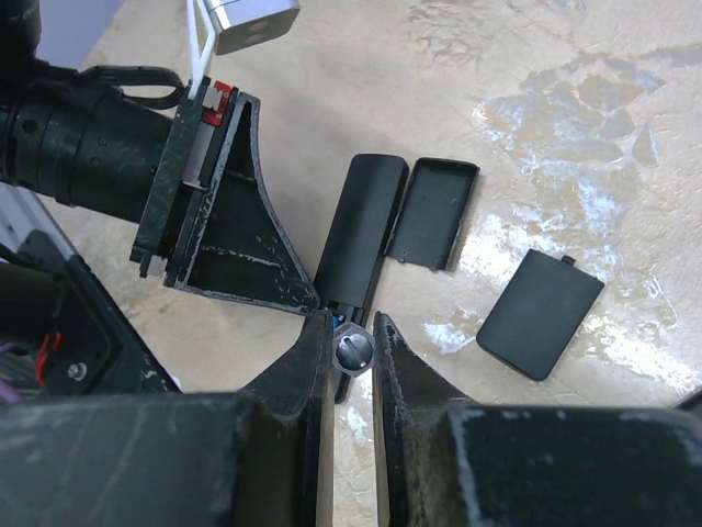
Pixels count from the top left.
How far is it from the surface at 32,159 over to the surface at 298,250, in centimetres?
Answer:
About 14.9 centimetres
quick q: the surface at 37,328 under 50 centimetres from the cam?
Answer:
Yes
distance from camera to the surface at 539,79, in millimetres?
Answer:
About 247 millimetres
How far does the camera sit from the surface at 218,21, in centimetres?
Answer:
About 18.7 centimetres
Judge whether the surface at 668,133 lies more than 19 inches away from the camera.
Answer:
No
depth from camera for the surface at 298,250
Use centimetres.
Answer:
About 28.7 centimetres
